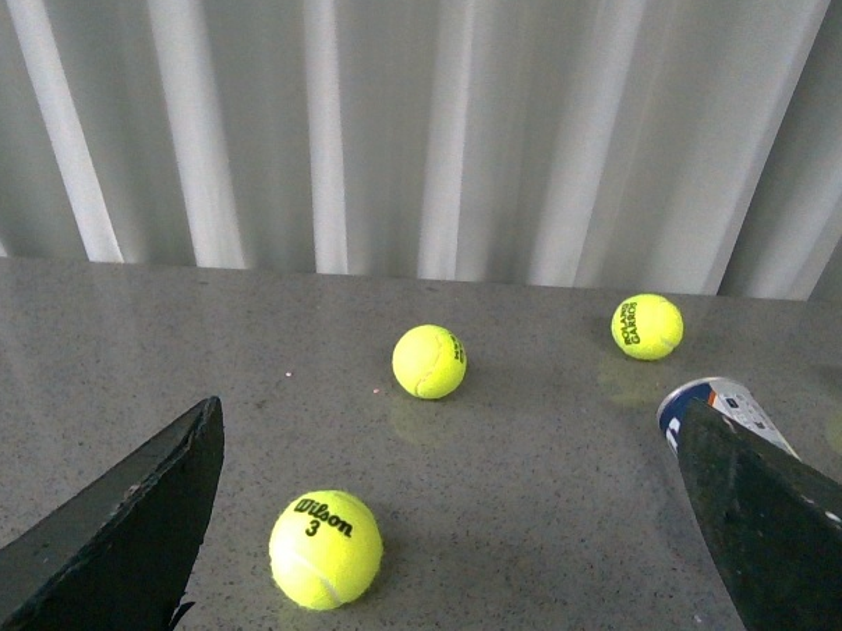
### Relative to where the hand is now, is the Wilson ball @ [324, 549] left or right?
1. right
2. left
2

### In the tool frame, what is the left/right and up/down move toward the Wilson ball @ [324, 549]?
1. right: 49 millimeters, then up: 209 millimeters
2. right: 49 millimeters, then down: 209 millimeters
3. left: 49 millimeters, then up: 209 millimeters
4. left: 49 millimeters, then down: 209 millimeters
4

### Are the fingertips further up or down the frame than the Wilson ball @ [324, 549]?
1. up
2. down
1

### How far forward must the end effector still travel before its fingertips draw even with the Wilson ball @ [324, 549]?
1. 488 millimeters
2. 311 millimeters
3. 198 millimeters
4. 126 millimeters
4

